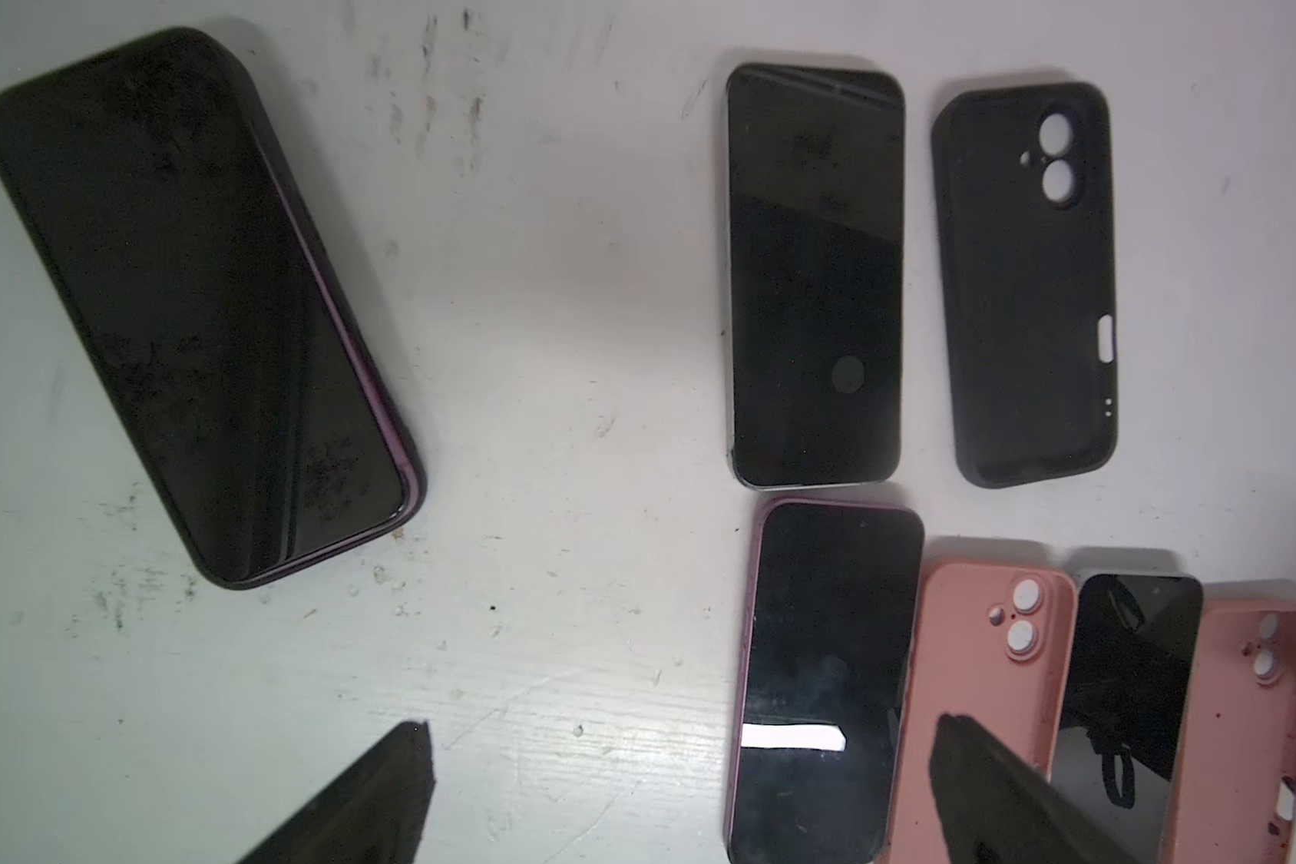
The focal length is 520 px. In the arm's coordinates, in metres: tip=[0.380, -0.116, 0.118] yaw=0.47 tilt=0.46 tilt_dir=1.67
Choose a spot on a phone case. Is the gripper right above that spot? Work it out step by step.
Phone case: at (1026, 247)
Spot straight below the gripper: (638, 580)
Offset right in the picture ≈ 0.165 m
Offset up in the picture ≈ 0.127 m
Picture right, in the arm's axes = (cos(yaw), sin(yaw)) = (cos(0.47), sin(0.47)) = (0.892, 0.453)
Picture up, in the arm's axes = (-sin(yaw), cos(yaw)) = (-0.453, 0.892)
Move = offset right × picture right + offset up × picture up = 0.165 × (0.892, 0.453) + 0.127 × (-0.453, 0.892) = (0.090, 0.188) m
Goal = tip + move = (0.380, -0.116) + (0.090, 0.188) = (0.470, 0.072) m
Length of the move = √(0.090² + 0.188²) = 0.208 m
Lined up (within 0.02 m)? 0.208 ≥ 0.02, so no
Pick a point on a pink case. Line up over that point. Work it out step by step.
Pink case: at (1246, 718)
Spot straight below the gripper: (638, 580)
Offset right in the picture ≈ 0.311 m
Offset up in the picture ≈ -0.084 m
Picture right, in the arm's axes = (cos(yaw), sin(yaw)) = (cos(0.47), sin(0.47)) = (0.892, 0.453)
Picture up, in the arm's axes = (-sin(yaw), cos(yaw)) = (-0.453, 0.892)
Move = offset right × picture right + offset up × picture up = 0.311 × (0.892, 0.453) + (-0.084) × (-0.453, 0.892) = (0.315, 0.066) m
Goal = tip + move = (0.380, -0.116) + (0.315, 0.066) = (0.695, -0.050) m
Length of the move = √(0.315² + 0.066²) = 0.322 m
Already lined up (within 0.02 m)? 0.322 ≥ 0.02, so no
